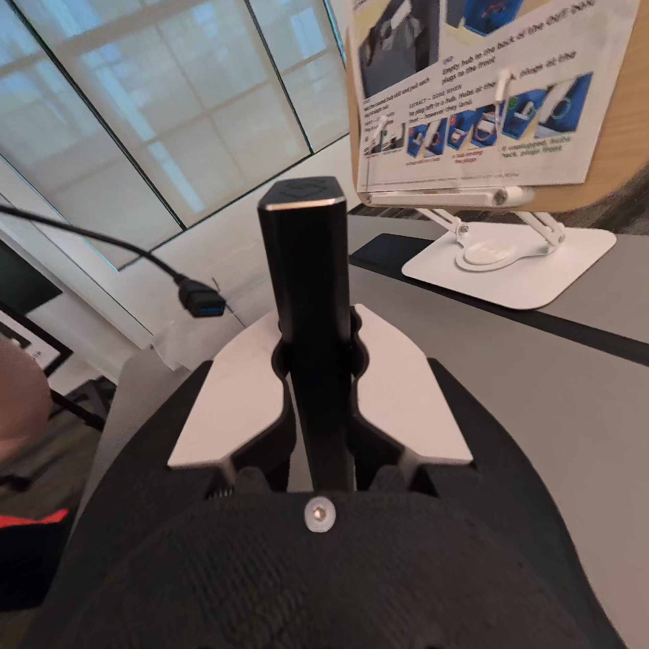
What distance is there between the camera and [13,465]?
210.6cm

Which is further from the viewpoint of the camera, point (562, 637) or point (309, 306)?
point (309, 306)

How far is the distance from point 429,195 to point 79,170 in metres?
3.00

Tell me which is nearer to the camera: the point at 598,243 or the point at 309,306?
the point at 309,306

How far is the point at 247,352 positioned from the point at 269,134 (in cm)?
323.9

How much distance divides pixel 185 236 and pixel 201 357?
2515 mm

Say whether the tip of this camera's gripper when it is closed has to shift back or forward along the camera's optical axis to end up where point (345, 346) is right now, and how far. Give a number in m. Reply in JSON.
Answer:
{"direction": "back", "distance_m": 0.048}

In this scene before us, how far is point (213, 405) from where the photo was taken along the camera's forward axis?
0.08m

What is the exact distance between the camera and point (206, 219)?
2641 mm

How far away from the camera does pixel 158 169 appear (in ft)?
7.85

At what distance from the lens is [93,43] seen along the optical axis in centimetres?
198.5

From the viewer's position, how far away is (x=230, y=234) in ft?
9.10

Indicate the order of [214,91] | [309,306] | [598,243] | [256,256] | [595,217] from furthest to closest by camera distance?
[214,91]
[595,217]
[256,256]
[598,243]
[309,306]

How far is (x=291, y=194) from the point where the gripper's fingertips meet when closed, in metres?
0.08

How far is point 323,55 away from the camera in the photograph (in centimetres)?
265.9

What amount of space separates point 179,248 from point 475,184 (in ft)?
9.46

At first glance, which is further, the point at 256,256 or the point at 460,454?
the point at 256,256

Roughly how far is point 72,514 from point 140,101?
9.553 feet

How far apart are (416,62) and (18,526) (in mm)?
1039

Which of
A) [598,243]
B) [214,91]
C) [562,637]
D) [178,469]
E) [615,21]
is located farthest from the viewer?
[214,91]

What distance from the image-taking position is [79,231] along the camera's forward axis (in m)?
0.41

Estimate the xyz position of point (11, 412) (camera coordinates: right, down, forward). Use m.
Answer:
(-0.334, 0.094, 0.291)

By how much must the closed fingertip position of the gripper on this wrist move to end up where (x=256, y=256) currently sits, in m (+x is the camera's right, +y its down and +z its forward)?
(-0.172, -0.164, 0.545)

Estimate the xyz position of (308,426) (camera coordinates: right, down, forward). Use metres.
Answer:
(-0.007, 0.044, 0.117)

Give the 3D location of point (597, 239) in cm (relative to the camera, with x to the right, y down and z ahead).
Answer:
(33.3, -10.3, 33.1)

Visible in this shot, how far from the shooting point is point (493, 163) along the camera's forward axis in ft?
0.78

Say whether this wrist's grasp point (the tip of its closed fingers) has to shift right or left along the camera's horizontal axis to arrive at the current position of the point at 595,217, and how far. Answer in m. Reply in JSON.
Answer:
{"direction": "right", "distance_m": 1.422}
